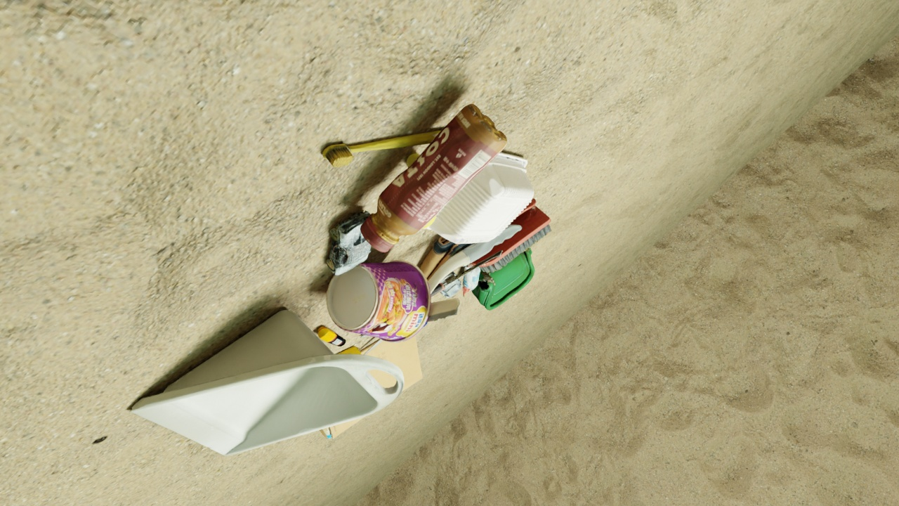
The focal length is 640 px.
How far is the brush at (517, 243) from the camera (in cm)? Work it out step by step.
Edge pixels: (483, 270), (544, 212)
Physical size across the view: about 13.9 cm
Size in pixels = sqrt((544 - 483)^2 + (270 - 212)^2) = 84 px
Distance from the camera = focal length * physical size / size in pixels = 640 * 13.9 / 84 = 105.9 cm
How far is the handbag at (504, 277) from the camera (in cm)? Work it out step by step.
Edge pixels: (472, 291), (531, 253)
Physical size across the view: about 13.5 cm
Size in pixels = sqrt((531 - 472)^2 + (291 - 253)^2) = 70 px
Distance from the camera = focal length * physical size / size in pixels = 640 * 13.5 / 70 = 123.4 cm
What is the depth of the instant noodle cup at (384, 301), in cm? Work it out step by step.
Edge pixels: (326, 301), (430, 301)
Physical size across the view: about 13.2 cm
Size in pixels = 430 - 326 = 104 px
Distance from the camera = focal length * physical size / size in pixels = 640 * 13.2 / 104 = 81.2 cm
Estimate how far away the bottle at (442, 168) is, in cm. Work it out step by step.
Edge pixels: (368, 242), (491, 120)
Physical size across the view: about 17.8 cm
Size in pixels = sqrt((491 - 368)^2 + (242 - 120)^2) = 173 px
Distance from the camera = focal length * physical size / size in pixels = 640 * 17.8 / 173 = 65.8 cm
